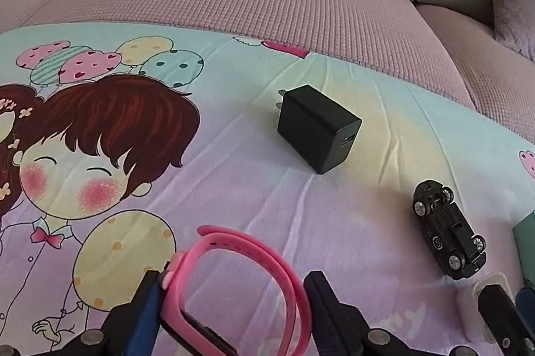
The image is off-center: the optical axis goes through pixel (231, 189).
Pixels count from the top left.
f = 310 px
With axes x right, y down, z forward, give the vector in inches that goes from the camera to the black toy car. [5.8, 1.3, 6.4]
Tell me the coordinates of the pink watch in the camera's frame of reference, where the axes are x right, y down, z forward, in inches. [-0.5, 1.9, 3.9]
